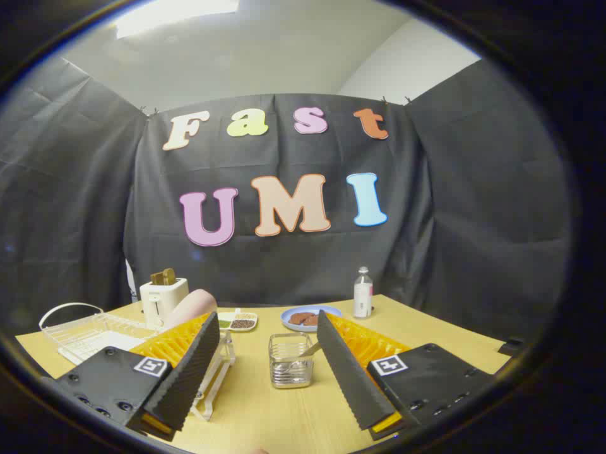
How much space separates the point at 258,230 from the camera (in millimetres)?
966

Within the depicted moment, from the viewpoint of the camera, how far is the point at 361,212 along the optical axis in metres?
1.03

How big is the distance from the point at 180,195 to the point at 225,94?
4.033 ft

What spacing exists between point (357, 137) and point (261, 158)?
574mm

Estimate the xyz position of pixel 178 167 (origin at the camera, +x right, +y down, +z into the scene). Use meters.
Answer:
(-0.640, -0.374, 0.907)

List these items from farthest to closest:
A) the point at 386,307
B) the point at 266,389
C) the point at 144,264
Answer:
the point at 144,264 > the point at 386,307 > the point at 266,389

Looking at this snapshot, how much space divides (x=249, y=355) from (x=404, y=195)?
1079 millimetres

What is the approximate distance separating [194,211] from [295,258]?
22.45 inches

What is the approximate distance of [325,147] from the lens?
1040 mm

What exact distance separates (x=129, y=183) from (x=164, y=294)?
33.41 inches

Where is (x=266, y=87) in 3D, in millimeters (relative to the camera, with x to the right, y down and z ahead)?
(-260, -1411, 1389)

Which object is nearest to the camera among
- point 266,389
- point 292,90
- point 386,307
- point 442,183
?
point 266,389

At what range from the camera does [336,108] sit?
1.08 meters

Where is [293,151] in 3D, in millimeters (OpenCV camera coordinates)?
(-41, -453, 1016)

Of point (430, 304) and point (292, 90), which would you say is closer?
point (430, 304)

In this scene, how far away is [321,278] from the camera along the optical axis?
98.5cm

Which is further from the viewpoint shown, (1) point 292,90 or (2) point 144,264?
(1) point 292,90

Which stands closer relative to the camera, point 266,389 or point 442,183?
point 266,389

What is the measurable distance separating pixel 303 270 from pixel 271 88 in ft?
5.58

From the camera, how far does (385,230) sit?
40.47 inches

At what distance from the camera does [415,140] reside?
1044mm

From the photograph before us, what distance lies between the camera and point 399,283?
3.346 feet

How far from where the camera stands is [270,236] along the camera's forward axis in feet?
3.20
